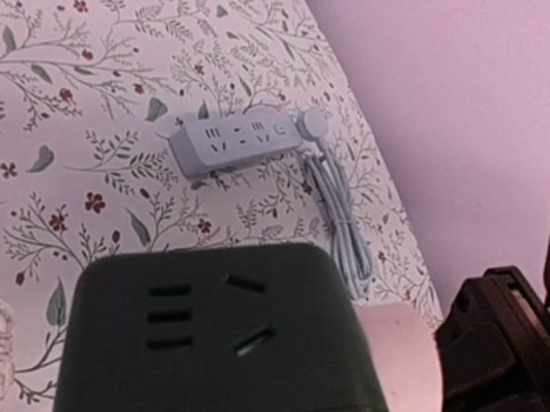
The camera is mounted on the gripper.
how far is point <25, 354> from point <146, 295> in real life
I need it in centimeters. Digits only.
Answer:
21.6
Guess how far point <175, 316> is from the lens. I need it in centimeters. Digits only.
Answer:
8.0
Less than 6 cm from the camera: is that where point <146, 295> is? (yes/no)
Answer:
No.
